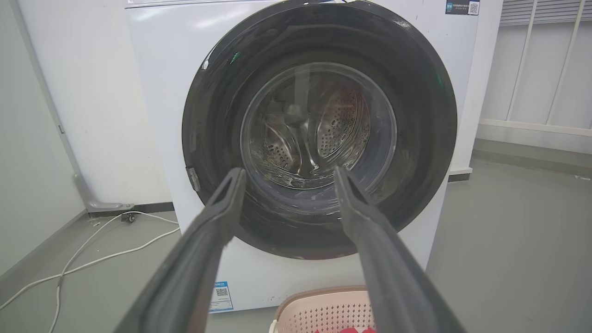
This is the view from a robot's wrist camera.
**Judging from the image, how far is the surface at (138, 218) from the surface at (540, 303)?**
154.9 cm

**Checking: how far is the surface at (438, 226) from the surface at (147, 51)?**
~108.3 cm

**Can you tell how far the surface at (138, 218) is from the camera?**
Depth: 109.9 cm.

